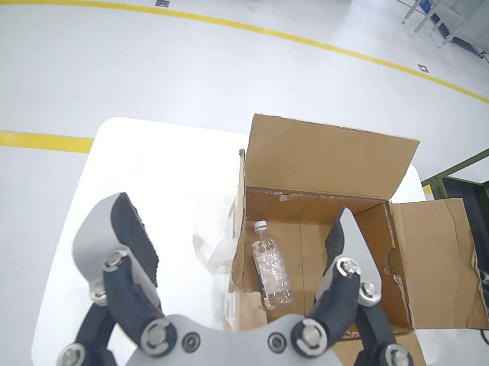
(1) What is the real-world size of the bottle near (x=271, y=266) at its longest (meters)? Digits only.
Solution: 0.175
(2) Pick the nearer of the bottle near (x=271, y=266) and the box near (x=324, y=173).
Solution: box
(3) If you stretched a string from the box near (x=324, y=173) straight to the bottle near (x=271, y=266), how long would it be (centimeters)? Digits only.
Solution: 21.2
